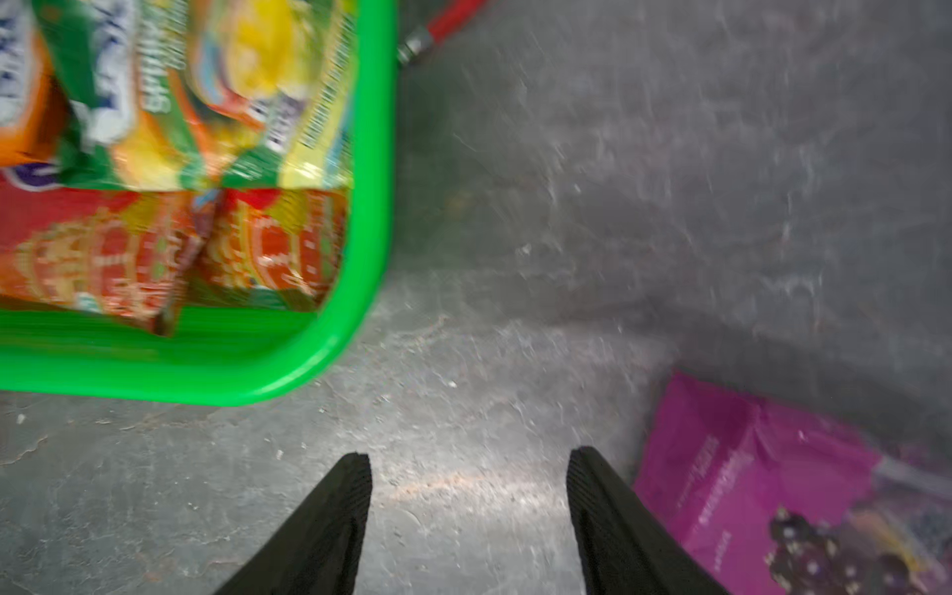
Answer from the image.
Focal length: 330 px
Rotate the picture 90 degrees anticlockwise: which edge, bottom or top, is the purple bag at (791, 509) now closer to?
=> top
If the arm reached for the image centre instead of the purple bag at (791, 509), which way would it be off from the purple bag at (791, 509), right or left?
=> left
